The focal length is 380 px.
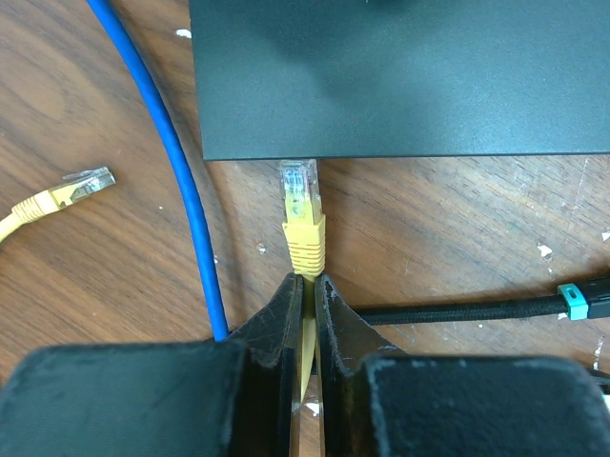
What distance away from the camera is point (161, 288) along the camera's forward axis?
6.57 inches

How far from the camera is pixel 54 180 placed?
163mm

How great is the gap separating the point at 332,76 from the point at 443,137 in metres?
0.033

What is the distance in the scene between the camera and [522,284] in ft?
0.448

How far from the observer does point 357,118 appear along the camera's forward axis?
0.326ft

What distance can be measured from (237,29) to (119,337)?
151 mm

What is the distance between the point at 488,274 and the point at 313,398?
0.092m

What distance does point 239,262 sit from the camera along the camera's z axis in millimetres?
156

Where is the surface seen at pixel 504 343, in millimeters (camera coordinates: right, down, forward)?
(74, 42, 143)

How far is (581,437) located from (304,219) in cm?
9.9

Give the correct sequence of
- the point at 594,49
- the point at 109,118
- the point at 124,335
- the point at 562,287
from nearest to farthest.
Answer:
the point at 594,49, the point at 562,287, the point at 109,118, the point at 124,335

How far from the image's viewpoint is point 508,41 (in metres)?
0.094

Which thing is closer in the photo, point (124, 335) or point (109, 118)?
point (109, 118)

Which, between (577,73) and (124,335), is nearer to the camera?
(577,73)

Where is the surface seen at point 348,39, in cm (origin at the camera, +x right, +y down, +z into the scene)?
(0.9, -5.0, 9.5)

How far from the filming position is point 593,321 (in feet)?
0.443

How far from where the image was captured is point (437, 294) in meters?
0.144

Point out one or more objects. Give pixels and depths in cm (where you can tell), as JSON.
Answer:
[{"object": "blue cable", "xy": [182, 190]}, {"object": "yellow plug", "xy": [302, 214], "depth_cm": 12.2}]
